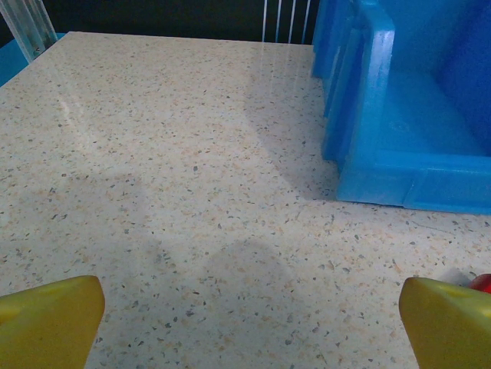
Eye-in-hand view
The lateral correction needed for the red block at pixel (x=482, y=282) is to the right.
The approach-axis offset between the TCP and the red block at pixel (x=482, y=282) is 54 mm.
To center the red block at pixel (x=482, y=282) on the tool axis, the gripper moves 126 mm to the right and 48 mm down.
